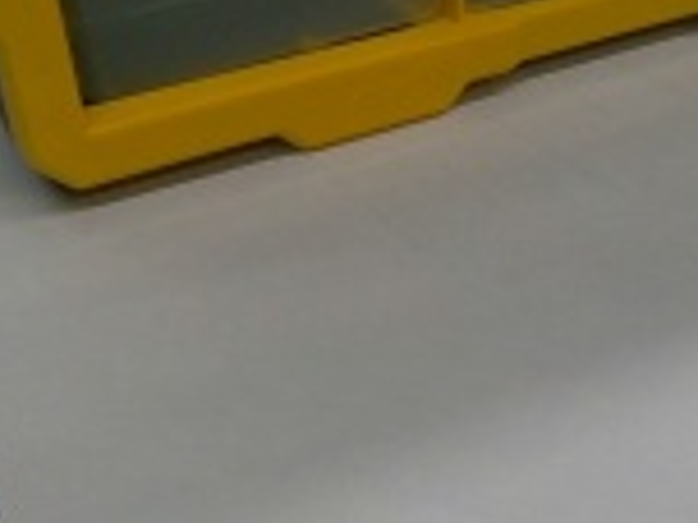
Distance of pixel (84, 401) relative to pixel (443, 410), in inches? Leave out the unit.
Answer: 3
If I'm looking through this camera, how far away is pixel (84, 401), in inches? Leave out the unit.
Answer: 8
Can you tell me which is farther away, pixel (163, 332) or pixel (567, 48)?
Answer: pixel (567, 48)
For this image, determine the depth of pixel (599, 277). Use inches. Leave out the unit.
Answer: 10
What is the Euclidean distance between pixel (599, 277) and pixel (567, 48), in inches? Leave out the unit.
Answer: 6
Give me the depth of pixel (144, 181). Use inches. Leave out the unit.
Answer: 12
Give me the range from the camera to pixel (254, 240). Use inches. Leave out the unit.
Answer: 10
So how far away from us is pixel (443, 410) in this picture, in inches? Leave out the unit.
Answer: 8
